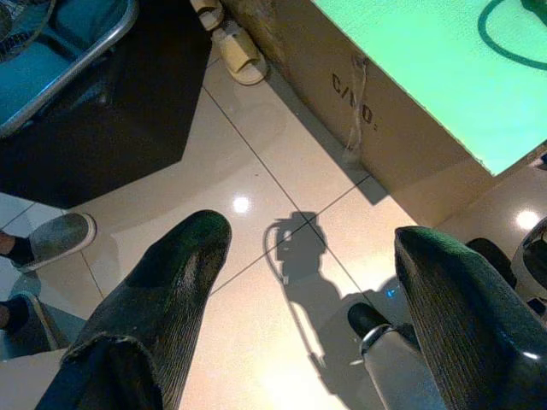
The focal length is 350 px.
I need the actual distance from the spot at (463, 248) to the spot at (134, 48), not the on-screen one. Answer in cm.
69.6
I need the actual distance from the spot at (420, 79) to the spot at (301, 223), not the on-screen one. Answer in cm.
53.6
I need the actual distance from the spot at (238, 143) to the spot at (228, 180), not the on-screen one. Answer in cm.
9.5
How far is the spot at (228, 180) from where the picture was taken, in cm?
82.7
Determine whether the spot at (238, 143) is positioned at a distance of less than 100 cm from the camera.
Yes
